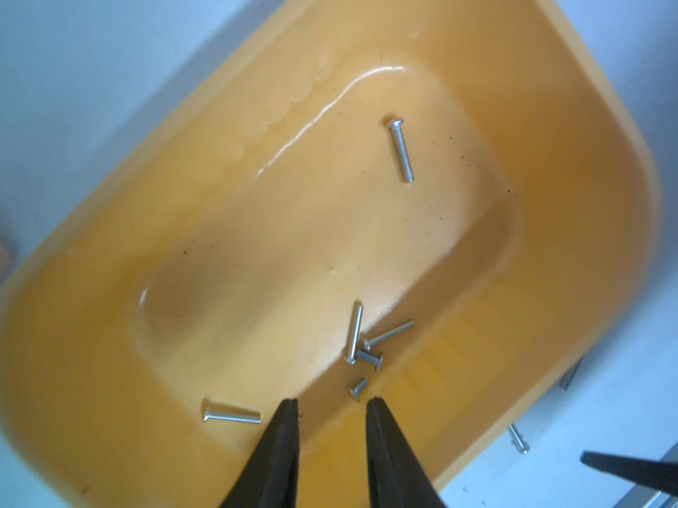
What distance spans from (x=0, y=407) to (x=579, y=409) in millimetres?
299

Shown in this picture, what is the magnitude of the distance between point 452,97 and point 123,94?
0.596 feet

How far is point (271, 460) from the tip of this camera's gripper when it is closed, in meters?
0.031

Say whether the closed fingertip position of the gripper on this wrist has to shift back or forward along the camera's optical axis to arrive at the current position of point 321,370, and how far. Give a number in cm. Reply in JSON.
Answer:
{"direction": "forward", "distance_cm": 7.7}

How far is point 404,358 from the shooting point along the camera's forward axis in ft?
0.575

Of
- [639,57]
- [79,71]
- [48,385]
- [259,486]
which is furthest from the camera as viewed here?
[639,57]

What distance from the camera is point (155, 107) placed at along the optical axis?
0.504 feet

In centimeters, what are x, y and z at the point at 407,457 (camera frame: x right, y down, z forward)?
(1.6, 4.6, 7.0)

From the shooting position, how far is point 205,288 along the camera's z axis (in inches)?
6.39

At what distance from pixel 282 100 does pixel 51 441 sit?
0.517 feet

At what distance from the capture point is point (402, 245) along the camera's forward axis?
0.169 m

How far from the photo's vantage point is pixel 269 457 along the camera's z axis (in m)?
0.069

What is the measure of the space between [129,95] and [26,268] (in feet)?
0.334

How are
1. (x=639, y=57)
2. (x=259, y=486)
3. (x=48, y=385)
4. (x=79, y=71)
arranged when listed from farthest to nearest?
(x=639, y=57) > (x=79, y=71) > (x=48, y=385) > (x=259, y=486)

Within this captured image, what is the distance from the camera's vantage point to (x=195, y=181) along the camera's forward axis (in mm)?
129

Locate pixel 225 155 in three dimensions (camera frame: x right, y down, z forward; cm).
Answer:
(-5.3, -4.3, 13.1)

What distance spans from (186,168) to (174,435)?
12.9 centimetres

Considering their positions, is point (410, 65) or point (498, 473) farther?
point (498, 473)

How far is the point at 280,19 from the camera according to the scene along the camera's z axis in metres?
0.095

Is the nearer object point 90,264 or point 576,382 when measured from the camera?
point 90,264

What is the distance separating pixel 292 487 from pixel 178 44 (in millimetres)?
197

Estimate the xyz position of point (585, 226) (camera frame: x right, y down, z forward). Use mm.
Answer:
(115, -12, 134)

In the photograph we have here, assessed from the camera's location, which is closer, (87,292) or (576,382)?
(87,292)

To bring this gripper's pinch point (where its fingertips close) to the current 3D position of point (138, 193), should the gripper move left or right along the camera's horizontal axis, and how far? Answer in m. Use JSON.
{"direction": "left", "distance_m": 0.074}

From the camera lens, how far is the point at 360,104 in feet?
0.522

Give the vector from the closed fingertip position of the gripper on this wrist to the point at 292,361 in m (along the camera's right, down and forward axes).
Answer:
(-0.027, 0.011, 0.075)

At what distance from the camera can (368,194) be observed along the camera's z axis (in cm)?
16.5
